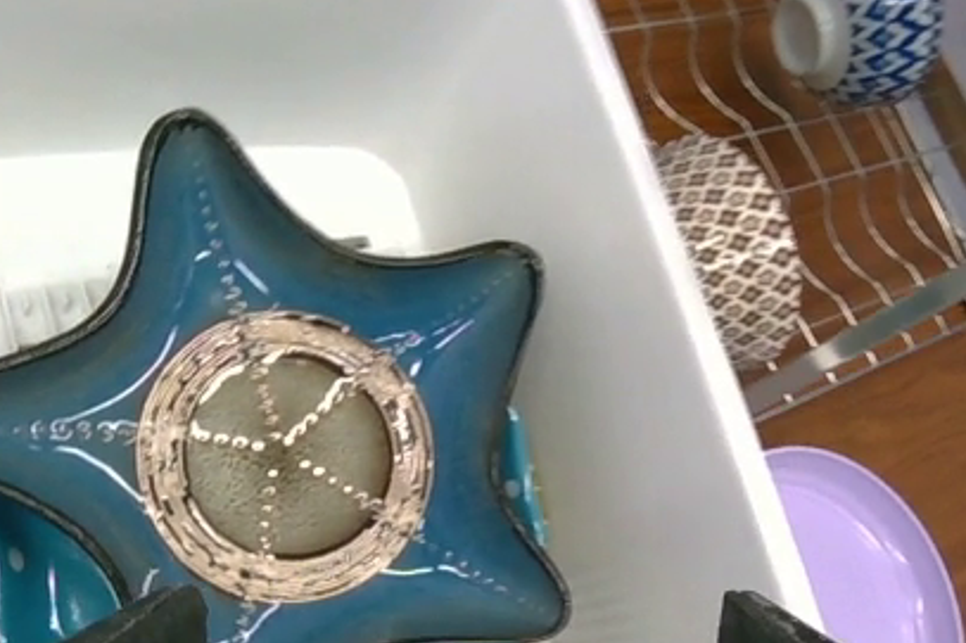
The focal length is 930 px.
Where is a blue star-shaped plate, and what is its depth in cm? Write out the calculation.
Position in the image: (267, 430)
Endpoints: (112, 583), (515, 244)
Apparent span = √((515 − 112)² + (583 − 244)²) = 527 px
True span ≈ 18.1 cm
Depth = focal length × true span ÷ apparent span = 930 × 18.1 ÷ 527 = 31.9 cm
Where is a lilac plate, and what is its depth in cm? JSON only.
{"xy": [884, 591], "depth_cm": 54.6}
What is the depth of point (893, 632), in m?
0.541
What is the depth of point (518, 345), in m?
0.340
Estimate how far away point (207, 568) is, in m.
0.315
